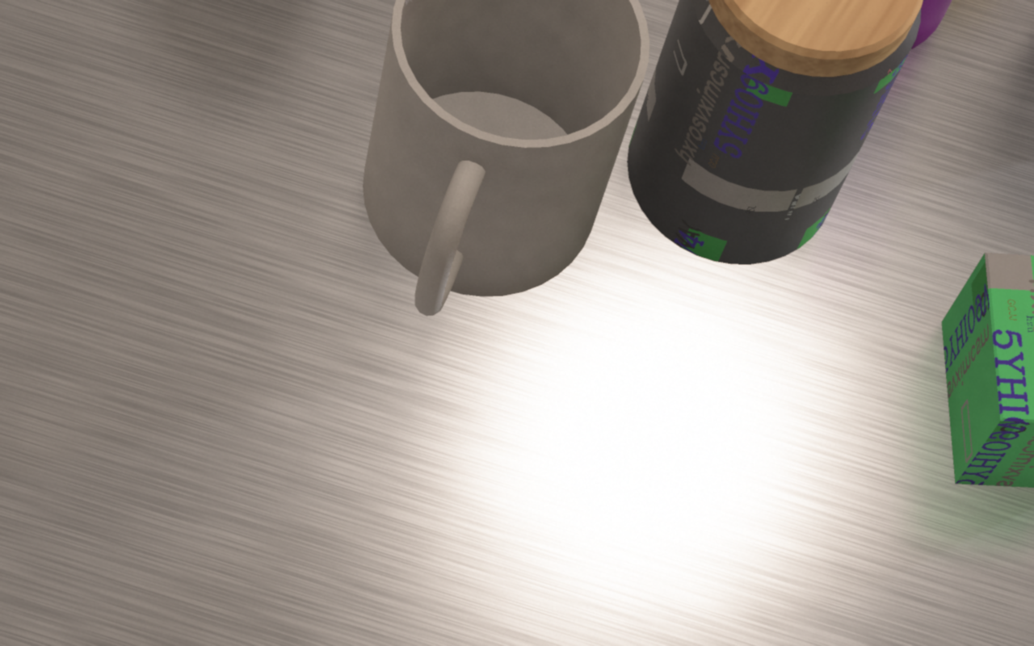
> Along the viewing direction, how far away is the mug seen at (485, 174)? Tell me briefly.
The mug seen at (485, 174) sits about 94.2 cm away.
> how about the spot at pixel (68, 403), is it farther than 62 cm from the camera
yes
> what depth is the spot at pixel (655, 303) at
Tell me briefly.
The depth is 103.1 cm.
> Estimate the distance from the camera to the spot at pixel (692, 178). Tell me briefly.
Somewhere near 99.5 cm.
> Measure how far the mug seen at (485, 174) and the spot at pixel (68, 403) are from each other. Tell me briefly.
17.3 cm
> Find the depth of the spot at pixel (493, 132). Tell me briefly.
About 105.0 cm.
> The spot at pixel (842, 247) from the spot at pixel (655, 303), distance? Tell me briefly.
Around 7.9 cm, point to point.
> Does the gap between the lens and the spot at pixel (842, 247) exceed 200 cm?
no
